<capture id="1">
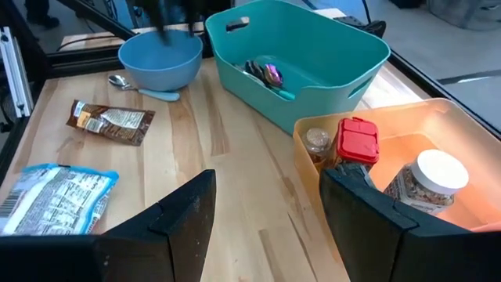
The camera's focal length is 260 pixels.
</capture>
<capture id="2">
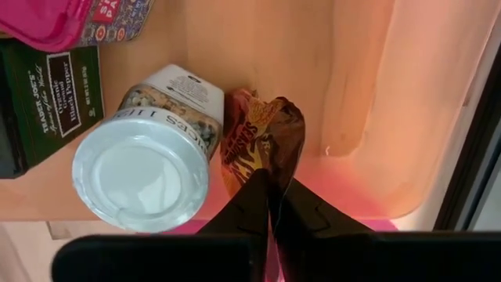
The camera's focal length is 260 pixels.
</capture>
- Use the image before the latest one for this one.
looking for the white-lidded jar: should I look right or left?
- right
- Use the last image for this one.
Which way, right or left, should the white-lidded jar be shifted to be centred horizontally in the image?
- right
